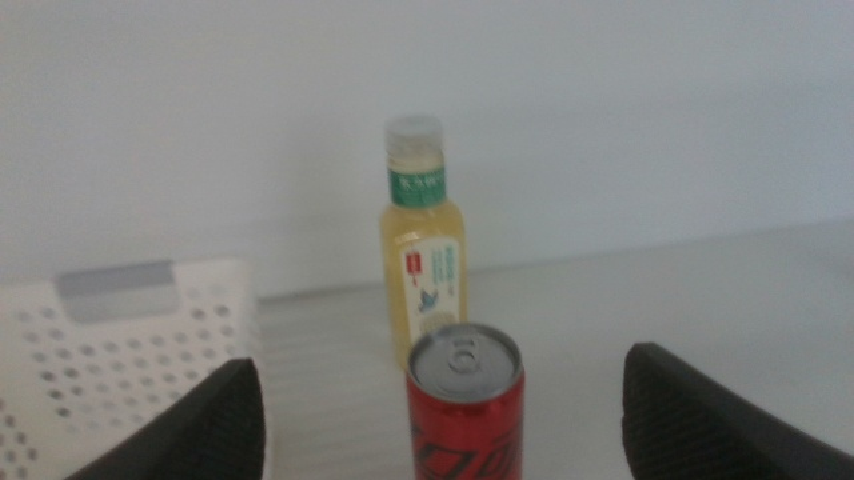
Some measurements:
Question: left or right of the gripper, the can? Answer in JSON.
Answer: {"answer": "right"}

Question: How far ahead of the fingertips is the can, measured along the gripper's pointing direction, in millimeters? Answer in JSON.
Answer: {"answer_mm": 142}

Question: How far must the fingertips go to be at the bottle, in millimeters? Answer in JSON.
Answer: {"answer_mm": 312}

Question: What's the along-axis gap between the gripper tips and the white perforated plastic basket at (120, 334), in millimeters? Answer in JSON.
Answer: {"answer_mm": 256}

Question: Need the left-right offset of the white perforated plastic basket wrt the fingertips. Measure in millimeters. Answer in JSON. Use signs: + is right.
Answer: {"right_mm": -208}

